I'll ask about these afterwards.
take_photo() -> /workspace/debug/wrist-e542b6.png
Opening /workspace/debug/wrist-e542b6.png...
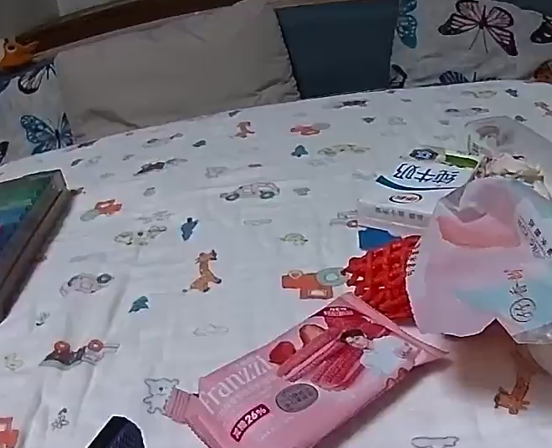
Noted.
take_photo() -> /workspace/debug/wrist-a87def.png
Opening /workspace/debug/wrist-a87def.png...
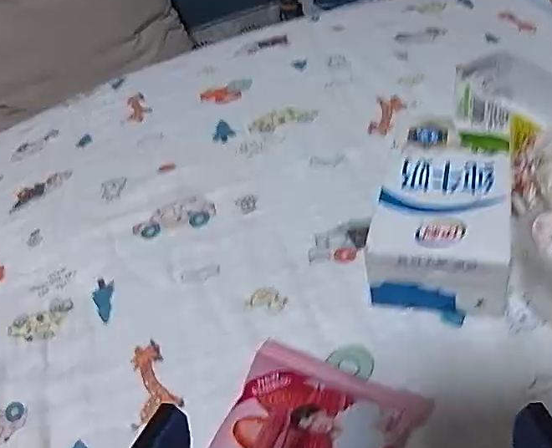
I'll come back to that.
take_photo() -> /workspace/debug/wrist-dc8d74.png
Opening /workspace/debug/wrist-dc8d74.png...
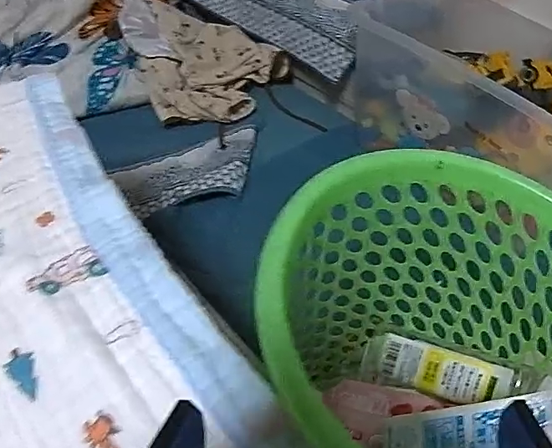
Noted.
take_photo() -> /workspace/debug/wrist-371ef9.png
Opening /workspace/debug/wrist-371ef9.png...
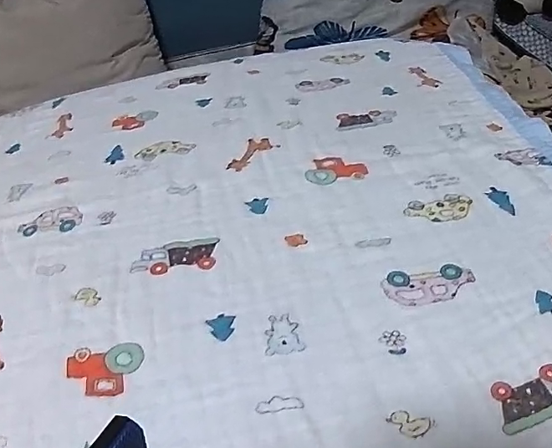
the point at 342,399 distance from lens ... 22.9 cm
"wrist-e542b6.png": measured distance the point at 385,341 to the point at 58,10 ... 216.5 cm
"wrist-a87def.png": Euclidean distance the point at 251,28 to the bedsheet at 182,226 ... 97.9 cm
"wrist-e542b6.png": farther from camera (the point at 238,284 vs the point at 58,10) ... the point at 58,10
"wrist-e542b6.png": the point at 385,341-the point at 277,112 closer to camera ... the point at 385,341
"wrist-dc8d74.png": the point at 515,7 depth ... 80.7 cm
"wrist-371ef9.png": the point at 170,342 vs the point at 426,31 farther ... the point at 426,31
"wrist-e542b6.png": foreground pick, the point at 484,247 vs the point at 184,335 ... the point at 484,247
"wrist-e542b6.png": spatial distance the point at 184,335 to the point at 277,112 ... 40.6 cm
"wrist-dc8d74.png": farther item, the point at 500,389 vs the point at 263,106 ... the point at 263,106
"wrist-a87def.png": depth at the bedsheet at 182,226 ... 31.7 cm
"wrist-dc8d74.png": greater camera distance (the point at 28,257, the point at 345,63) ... the point at 345,63
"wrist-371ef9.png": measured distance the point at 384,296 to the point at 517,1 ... 122.5 cm
